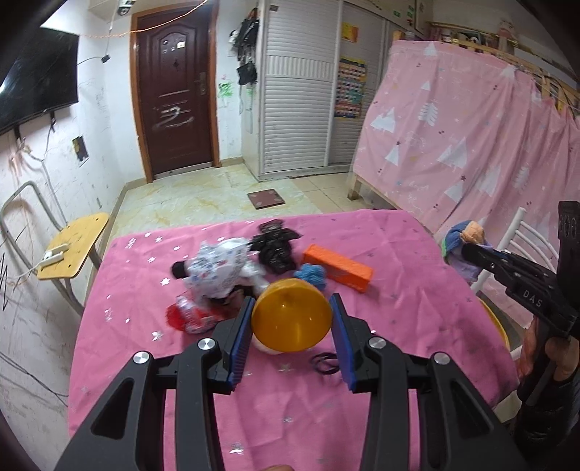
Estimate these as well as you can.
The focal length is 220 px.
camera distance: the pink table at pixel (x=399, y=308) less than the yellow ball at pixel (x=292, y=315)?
No
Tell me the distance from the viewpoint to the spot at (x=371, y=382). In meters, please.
0.061
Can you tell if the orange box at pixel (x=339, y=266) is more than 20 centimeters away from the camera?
Yes
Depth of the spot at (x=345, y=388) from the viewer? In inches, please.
7.0
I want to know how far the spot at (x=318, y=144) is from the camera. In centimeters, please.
207.4
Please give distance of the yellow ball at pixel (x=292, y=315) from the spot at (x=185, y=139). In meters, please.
2.573
